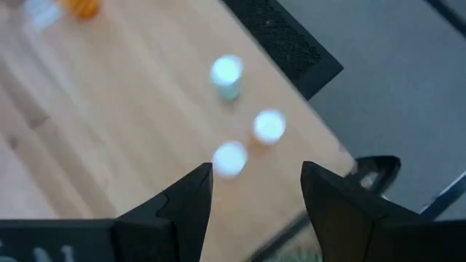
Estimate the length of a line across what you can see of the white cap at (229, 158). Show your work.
Physical size ≈ 2.7 cm
Edge pixels: (215, 152), (244, 166)
Size in pixels = √((244 − 215)² + (166 − 152)²) = 32 px
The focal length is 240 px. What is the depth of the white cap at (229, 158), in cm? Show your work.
Distance from the camera = focal length × physical size / size in pixels = 240 × 2.7 / 32 = 20.2 cm
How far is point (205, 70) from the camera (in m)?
0.27
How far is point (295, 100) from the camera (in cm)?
26.8
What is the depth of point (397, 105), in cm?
126.6
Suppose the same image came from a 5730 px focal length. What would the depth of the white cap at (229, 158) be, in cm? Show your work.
Distance from the camera = focal length × physical size / size in pixels = 5730 × 2.7 / 32 = 483.5 cm
